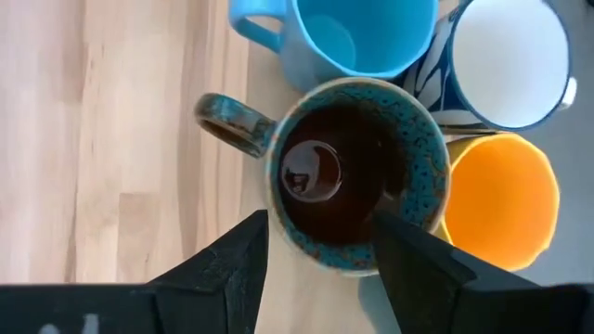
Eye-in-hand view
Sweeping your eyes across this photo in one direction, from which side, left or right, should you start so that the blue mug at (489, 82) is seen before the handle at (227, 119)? right
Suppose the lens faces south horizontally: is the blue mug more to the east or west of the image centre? west
